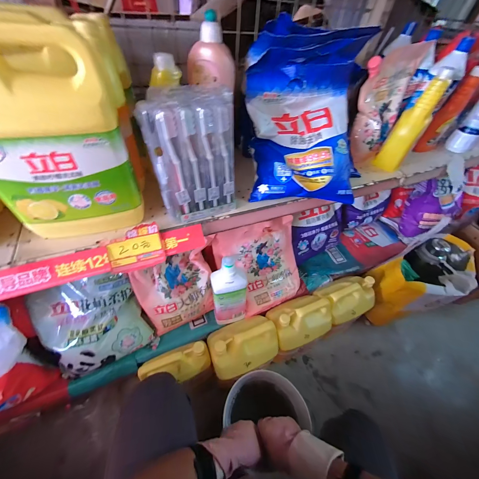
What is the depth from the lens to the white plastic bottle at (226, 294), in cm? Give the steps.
Edge pixels: (225, 256), (233, 322)
Actual span across the line of sight ≈ 18.7 cm
Span in pixels = √((233 - 225)² + (322 - 256)²) = 66 px
Focal length ≈ 220 px
Distance = focal length · actual span / span in pixels = 220 · 18.7 / 66 = 62.3 cm
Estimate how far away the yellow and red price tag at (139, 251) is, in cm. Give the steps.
Edge pixels: (107, 255), (161, 240)
Actual span across the line of sight ≈ 10.2 cm
Span in pixels = √((161 - 107)² + (255 - 240)²) = 56 px
Distance = focal length · actual span / span in pixels = 220 · 10.2 / 56 = 40.1 cm
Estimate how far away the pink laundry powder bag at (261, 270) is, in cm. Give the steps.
Edge pixels: (249, 224), (271, 308)
Actual span across the line of sight ≈ 29.1 cm
Span in pixels = √((271 - 249)² + (308 - 224)²) = 87 px
Distance = focal length · actual span / span in pixels = 220 · 29.1 / 87 = 73.6 cm
